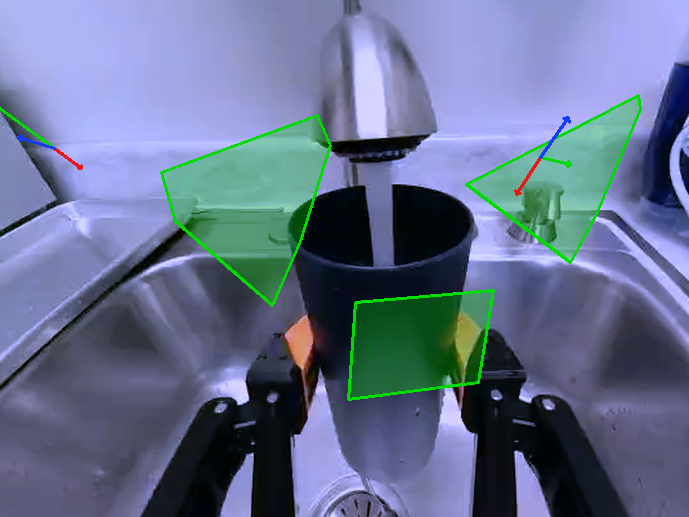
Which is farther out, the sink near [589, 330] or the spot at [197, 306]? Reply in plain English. The spot at [197, 306] lies farther out.
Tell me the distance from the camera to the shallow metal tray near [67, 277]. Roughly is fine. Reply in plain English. Roughly 16 inches.
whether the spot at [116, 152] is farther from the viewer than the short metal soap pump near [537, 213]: yep
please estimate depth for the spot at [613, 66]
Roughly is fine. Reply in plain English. Its depth is about 13 inches.
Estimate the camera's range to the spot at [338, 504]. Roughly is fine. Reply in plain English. It's roughly 13 inches from the lens.
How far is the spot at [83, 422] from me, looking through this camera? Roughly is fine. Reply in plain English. Approximately 13 inches.
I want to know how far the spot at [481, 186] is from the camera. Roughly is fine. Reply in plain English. Its depth is about 16 inches.
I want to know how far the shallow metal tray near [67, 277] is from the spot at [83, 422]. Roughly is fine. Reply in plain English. They're about 7 inches apart.
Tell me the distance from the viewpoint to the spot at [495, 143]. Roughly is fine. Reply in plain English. Around 15 inches.
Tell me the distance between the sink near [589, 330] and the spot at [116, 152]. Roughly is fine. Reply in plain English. 26 inches or so.
